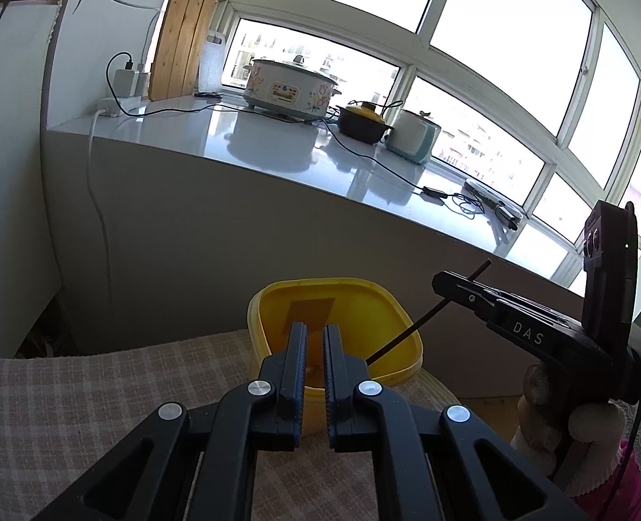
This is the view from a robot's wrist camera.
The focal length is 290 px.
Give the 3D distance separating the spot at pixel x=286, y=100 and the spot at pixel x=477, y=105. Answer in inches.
roughly 30.8 in
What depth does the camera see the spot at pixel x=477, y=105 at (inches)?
It's roughly 35.2 in from the lens.
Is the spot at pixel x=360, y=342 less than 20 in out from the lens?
yes
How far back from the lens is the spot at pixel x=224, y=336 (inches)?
Looks like 13.3 in.
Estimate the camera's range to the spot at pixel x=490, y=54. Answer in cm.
Looks like 77.3 cm.
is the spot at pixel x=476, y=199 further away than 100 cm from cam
no
